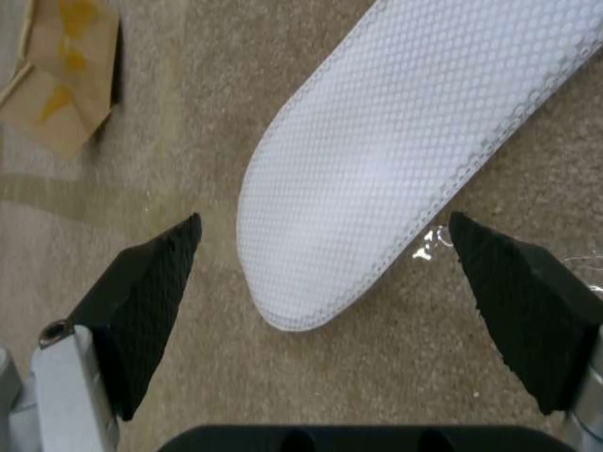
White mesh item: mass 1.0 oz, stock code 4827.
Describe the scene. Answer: A white, mesh-textured insole-shaped item lies on a speckled brown surface between two black gripper fingers. At the upper left is a piece of brown paper or cardboard with yellowish-orange stains. Small shiny clear bits or wet spots are on the surface near the right finger.
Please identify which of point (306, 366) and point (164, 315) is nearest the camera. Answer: point (164, 315)
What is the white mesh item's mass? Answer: 1.0 oz
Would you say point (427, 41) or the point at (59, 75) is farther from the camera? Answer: the point at (59, 75)
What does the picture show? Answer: It shows a robot gripper's black fingers over a brown speckled surface with a white, insole-shaped mesh item and a stained brown piece of paper or cardboard.
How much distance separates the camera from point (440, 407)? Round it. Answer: approx. 0.16 metres
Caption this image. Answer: White mesh insole-shaped item between gripper fingers
